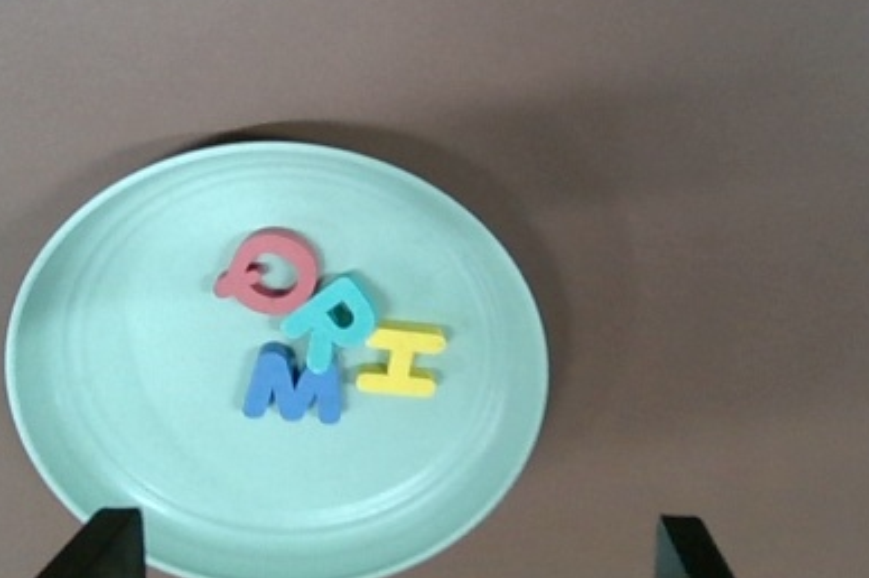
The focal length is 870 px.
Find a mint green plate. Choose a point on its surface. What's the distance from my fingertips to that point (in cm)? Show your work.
Where the fingertips would meet: pixel (402, 560), depth ≈ 16.4 cm
Mint green plate: pixel (128, 361), depth ≈ 33.9 cm
Forward = object depth - fingertip depth = 33.9 - 16.4 = 17.5 cm
Right of the fingertips ≈ -11.8 cm
Down from the fingertips ≈ -1.1 cm
Straight-line distance = √(forward² + right² + down²) = √(17.5² + (-11.8)² + (-1.1)²) = 21.1 cm
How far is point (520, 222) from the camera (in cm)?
33.5
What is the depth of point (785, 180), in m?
0.338
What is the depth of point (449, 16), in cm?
30.0
